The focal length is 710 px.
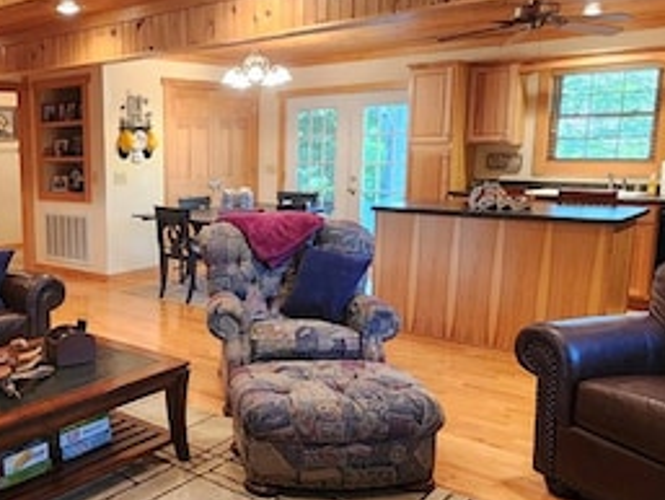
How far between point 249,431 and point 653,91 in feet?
18.7

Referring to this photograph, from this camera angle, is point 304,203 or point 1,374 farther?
point 304,203

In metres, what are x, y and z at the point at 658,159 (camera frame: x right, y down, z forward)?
(2.69, -0.78, 7.13)

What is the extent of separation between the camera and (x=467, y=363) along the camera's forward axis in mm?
4660

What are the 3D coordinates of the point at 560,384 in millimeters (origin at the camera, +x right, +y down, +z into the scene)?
(778, 492, 2864)

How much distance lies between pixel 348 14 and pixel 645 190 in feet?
12.6

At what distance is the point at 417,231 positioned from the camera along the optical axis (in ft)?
17.2

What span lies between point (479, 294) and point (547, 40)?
3176 millimetres

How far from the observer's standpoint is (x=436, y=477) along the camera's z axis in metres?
3.05

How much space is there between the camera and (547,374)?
289 centimetres

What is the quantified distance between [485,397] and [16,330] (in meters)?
2.51

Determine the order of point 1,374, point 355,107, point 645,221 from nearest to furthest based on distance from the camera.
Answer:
point 1,374, point 645,221, point 355,107

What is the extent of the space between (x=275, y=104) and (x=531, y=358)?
6356 mm

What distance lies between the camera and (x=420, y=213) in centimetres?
523

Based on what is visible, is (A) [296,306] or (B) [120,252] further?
(B) [120,252]

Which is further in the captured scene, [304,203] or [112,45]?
[304,203]

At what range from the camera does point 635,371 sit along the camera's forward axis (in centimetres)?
306

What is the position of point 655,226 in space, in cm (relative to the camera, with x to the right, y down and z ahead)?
(244, -18, 650)

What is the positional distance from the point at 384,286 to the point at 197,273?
223cm

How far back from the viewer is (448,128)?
24.4ft

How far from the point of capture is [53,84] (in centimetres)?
691

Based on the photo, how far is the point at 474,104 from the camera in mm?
7526

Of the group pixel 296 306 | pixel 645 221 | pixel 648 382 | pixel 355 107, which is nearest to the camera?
pixel 648 382
